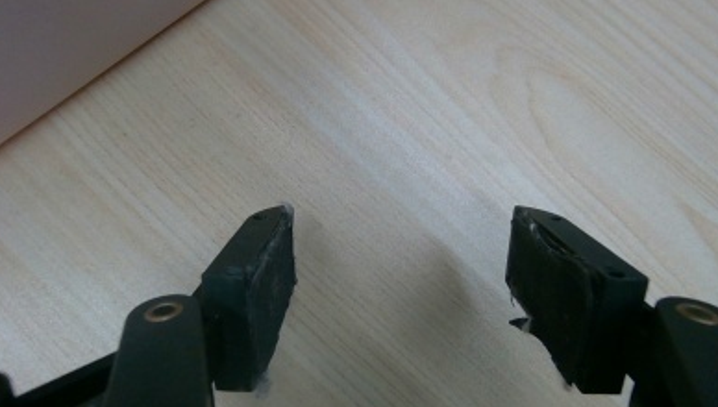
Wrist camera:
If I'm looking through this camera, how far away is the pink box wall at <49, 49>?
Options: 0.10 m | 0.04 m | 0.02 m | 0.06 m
0.10 m
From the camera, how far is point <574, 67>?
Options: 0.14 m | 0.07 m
0.14 m
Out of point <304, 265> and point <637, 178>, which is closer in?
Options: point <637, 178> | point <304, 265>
point <304, 265>
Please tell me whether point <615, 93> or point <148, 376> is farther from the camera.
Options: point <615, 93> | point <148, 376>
point <615, 93>
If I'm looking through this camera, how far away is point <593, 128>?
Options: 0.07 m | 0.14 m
0.14 m
